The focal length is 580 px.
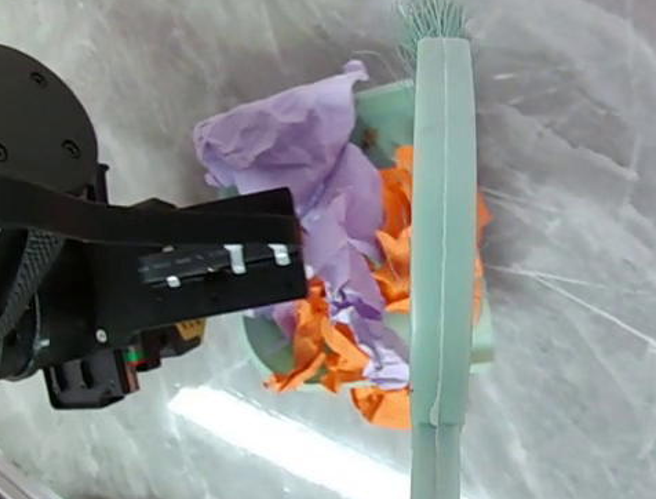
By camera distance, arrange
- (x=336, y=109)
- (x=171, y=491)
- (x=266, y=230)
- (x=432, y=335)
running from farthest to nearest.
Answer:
(x=171, y=491) > (x=336, y=109) > (x=266, y=230) > (x=432, y=335)

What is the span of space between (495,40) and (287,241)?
17.6 centimetres

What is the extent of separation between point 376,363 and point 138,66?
24.5 centimetres

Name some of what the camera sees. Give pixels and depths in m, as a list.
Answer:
- mint-green brush (441, 248): 0.083 m

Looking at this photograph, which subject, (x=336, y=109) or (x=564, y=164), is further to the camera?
(x=564, y=164)

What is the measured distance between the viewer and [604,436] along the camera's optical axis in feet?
0.947

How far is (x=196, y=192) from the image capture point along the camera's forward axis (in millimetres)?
348

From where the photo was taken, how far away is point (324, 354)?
0.280 meters

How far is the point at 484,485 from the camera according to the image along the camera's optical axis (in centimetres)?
30.8

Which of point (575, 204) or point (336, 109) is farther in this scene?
point (575, 204)

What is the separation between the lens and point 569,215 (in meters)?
0.290

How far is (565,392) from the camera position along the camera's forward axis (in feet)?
0.965

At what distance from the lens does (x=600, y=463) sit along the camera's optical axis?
0.950ft

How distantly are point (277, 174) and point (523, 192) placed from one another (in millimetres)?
129

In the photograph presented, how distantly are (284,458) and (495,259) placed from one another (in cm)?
17.4

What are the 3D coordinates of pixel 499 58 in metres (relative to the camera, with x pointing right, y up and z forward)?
(0.090, 0.105, 0.296)

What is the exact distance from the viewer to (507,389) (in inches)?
11.92

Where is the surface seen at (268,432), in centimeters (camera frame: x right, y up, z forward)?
(-3.9, -11.0, 34.3)
